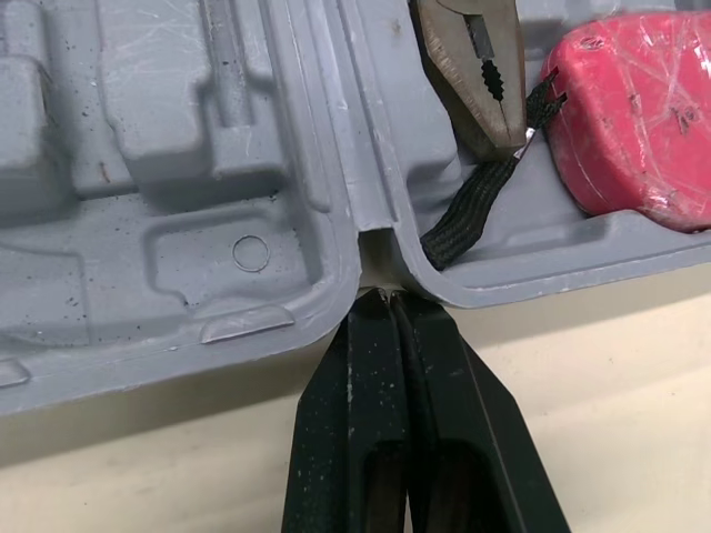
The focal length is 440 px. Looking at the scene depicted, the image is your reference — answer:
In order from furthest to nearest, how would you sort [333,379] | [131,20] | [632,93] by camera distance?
[632,93], [131,20], [333,379]

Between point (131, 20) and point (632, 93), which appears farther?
point (632, 93)

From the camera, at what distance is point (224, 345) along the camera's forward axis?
7.4cm

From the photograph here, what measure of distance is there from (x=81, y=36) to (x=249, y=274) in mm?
63

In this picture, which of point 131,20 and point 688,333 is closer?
point 131,20

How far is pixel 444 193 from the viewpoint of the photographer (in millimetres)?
103

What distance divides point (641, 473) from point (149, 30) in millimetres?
157

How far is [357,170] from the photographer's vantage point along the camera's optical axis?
0.278 ft

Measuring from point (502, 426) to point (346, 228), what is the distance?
4.3 centimetres

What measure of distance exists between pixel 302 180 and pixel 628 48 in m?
0.093

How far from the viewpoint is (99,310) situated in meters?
0.091

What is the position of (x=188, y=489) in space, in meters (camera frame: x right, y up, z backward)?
(-0.037, -0.048, -0.093)

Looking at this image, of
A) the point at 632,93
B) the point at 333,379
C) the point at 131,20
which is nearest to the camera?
the point at 333,379

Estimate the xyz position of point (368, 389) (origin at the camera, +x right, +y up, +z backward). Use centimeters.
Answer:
(0.1, -1.8, -6.2)

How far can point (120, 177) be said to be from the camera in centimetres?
9.3

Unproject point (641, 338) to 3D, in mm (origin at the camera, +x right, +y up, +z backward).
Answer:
(78, -20, -118)

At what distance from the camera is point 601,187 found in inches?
4.33

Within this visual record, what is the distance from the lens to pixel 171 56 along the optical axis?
0.289 feet

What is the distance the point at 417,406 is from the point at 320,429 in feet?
0.048

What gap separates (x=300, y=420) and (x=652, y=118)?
112 millimetres

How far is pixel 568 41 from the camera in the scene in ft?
0.358

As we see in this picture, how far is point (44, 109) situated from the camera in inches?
3.25

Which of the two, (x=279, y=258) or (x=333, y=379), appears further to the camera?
(x=279, y=258)
